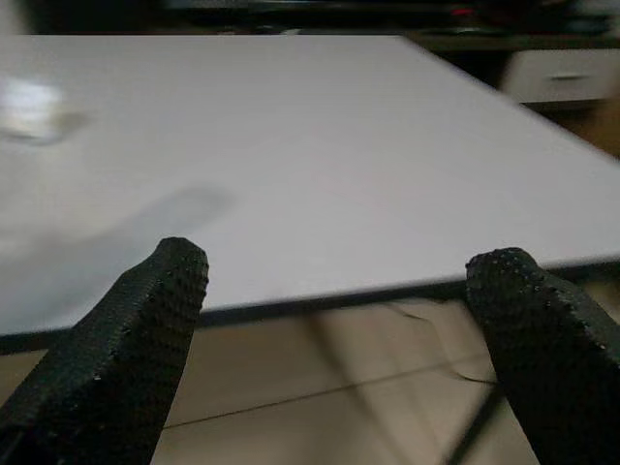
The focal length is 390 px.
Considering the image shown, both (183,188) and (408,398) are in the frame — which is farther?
(408,398)

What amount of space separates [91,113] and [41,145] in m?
0.077

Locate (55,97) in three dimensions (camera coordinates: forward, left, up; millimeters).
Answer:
(360, 234, 122)

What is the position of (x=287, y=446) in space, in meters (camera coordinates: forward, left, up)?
(0.782, 0.045, -0.433)

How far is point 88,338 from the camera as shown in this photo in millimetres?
61

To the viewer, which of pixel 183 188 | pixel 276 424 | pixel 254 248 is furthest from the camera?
pixel 276 424

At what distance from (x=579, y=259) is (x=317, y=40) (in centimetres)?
71.4

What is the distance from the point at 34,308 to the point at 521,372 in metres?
0.242

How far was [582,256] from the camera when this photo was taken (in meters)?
0.276

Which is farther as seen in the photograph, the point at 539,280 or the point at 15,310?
the point at 15,310

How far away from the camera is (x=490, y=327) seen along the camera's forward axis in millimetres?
89

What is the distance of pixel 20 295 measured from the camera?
8.87 inches

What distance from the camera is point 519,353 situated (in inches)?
3.12

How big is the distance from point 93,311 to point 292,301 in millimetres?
171

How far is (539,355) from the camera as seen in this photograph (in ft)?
0.241

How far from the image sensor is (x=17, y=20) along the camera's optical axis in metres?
0.935

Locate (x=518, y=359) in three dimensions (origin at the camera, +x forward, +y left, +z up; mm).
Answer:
(79, -42, -26)

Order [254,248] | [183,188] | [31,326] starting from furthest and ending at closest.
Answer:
1. [183,188]
2. [254,248]
3. [31,326]

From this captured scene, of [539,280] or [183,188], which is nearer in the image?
[539,280]

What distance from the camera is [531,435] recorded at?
0.075 meters

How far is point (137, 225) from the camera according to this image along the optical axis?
277mm

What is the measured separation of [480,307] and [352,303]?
0.152m

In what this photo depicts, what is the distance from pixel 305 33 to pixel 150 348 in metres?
1.222
